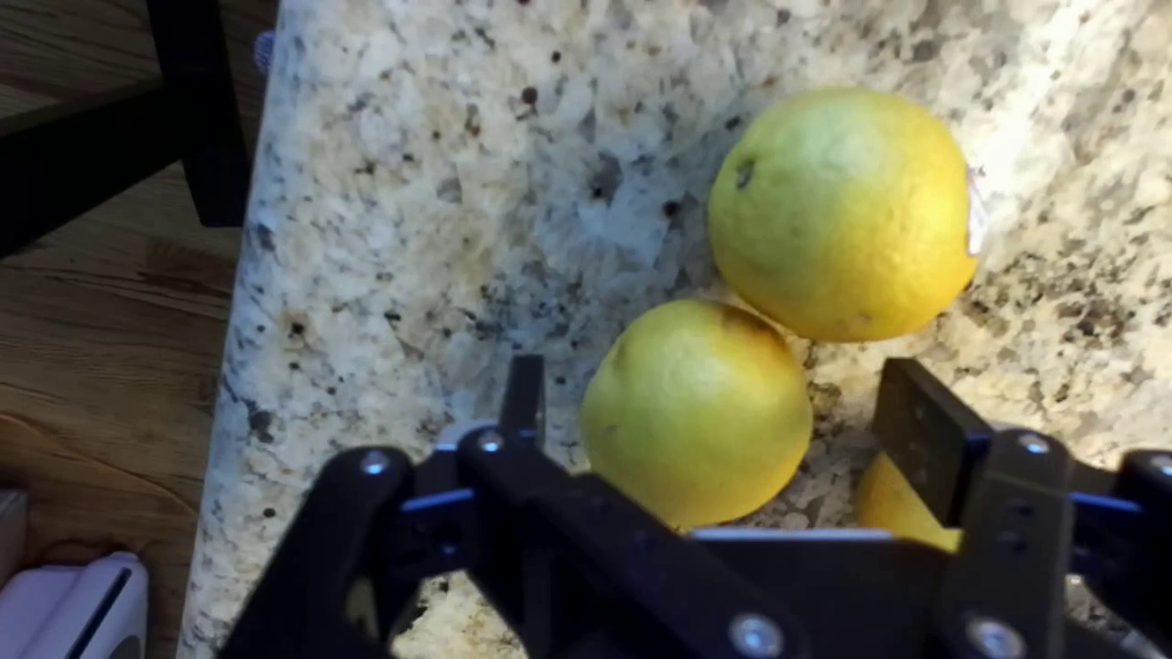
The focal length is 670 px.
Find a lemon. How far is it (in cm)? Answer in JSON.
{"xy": [840, 236], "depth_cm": 13.7}
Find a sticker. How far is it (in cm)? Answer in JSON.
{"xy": [978, 216], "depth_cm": 14.3}
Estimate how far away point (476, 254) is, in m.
0.18
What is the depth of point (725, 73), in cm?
17.0
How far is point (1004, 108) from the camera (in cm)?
18.4
